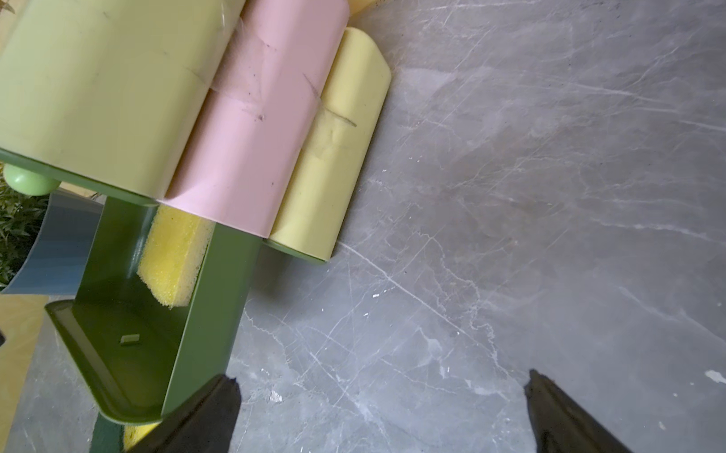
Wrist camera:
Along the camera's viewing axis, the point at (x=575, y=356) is 18cm out.
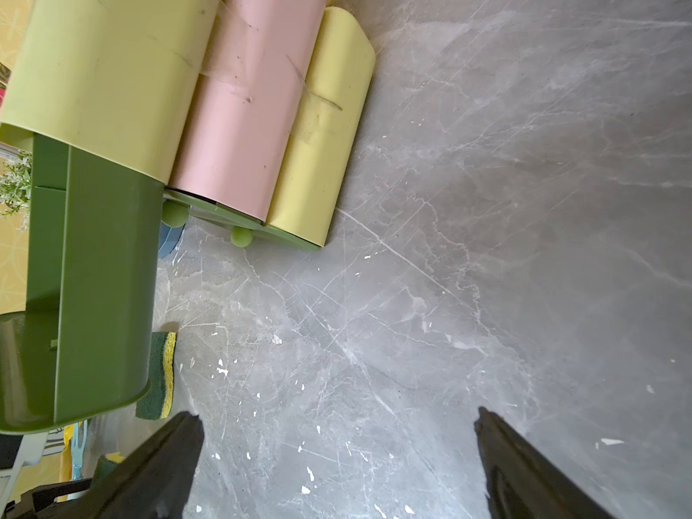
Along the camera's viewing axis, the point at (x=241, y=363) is 33cm out.
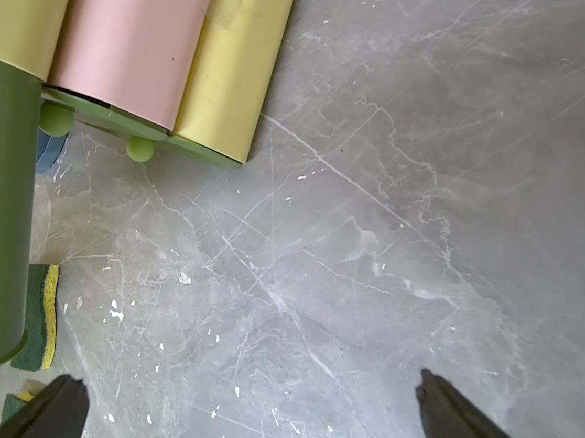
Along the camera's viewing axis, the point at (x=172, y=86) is 20cm out.
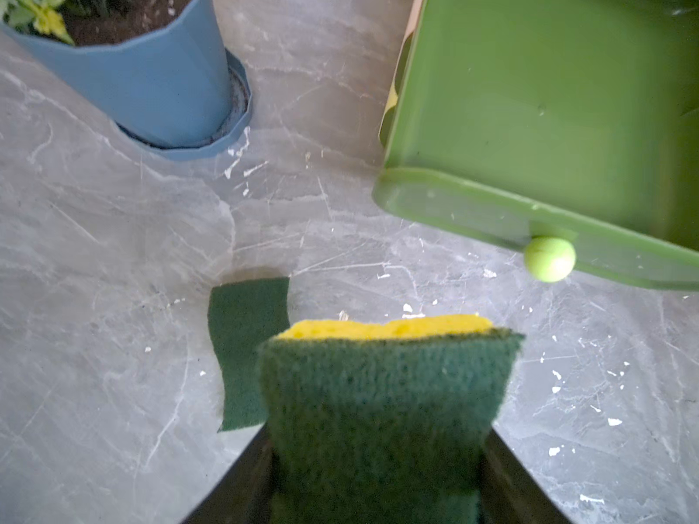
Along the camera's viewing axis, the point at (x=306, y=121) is 34cm out.
